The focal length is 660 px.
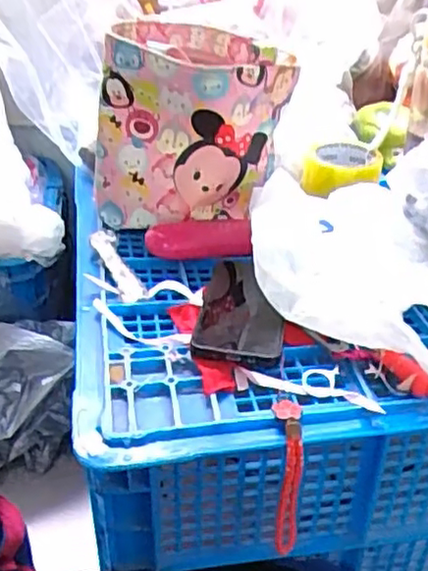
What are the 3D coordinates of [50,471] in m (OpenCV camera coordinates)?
(-0.285, 0.324, 1.141)

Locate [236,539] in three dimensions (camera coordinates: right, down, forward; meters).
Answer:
(0.019, 0.225, 0.574)

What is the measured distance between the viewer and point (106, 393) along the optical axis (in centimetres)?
53.7

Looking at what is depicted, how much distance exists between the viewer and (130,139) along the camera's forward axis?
735 millimetres

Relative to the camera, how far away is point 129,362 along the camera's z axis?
568 millimetres

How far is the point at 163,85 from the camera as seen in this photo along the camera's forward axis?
0.693 meters

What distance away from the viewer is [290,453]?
0.497 meters

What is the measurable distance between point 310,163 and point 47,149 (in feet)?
1.836

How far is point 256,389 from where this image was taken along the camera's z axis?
21.69 inches

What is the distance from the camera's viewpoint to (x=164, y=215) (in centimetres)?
74.5

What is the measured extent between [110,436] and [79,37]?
55.3cm

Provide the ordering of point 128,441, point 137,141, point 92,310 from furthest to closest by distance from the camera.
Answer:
point 137,141
point 92,310
point 128,441

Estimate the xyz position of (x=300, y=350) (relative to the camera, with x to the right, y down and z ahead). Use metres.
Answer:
(0.079, 0.059, 0.596)

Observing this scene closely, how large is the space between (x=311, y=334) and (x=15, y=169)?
25.27 inches

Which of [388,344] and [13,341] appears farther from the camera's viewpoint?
[13,341]

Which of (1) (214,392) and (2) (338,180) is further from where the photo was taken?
(2) (338,180)

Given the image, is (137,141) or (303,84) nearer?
(137,141)

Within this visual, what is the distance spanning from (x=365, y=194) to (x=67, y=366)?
545 millimetres

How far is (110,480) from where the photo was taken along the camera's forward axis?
0.497 m

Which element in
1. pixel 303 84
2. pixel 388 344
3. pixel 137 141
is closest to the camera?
pixel 388 344

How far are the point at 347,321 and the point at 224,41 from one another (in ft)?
1.236

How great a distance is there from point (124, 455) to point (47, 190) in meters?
0.876

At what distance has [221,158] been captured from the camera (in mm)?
723
